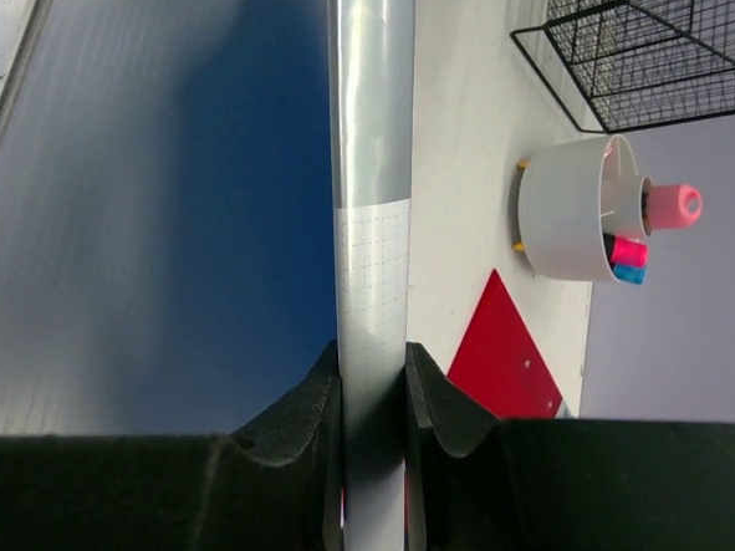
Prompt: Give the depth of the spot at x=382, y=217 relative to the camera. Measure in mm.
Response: 103 millimeters.

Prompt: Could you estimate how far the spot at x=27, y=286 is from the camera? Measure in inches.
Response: 7.6 inches.

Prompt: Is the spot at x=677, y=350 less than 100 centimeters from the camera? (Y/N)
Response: Y.

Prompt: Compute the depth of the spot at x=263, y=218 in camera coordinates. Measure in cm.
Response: 27.6 centimeters.

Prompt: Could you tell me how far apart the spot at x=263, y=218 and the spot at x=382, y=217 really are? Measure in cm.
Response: 18.5 centimeters.

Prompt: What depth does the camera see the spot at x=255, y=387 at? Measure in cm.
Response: 27.2 centimeters.

